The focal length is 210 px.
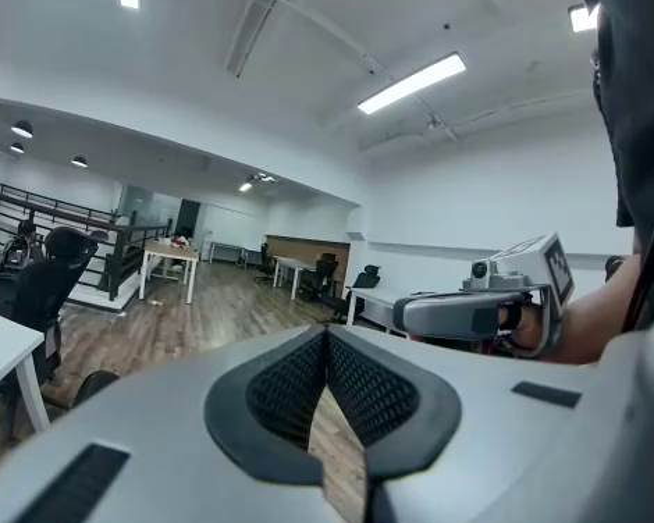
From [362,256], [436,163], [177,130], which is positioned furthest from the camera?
[362,256]

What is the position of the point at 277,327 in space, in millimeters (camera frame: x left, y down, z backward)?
(687, 944, -2924)

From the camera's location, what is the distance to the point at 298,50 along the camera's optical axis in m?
1.652

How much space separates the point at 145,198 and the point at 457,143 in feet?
24.128

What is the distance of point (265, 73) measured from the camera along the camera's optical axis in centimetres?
202.1

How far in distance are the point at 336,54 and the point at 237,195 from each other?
4768mm

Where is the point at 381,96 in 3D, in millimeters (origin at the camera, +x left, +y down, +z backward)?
(-570, -1626, -1675)

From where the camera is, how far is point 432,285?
2.871m

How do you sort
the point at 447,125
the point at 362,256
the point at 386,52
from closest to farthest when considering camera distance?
the point at 386,52
the point at 447,125
the point at 362,256

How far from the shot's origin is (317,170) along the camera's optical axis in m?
3.063

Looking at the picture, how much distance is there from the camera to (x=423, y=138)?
8.569 feet

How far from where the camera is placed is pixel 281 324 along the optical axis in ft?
10.033

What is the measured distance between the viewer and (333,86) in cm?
221.5

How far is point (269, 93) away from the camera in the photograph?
2394 mm

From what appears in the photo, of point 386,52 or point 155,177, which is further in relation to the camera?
point 155,177

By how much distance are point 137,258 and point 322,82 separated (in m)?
4.084

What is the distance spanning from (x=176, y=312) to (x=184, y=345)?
0.870 metres

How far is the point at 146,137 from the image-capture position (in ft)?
5.721

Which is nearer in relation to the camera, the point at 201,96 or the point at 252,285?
the point at 201,96

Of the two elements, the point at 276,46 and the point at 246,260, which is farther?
the point at 246,260

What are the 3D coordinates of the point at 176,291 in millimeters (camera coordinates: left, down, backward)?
(2577, 593, -3188)

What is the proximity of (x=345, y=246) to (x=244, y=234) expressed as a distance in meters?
3.227

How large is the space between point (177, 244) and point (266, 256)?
8.445 ft
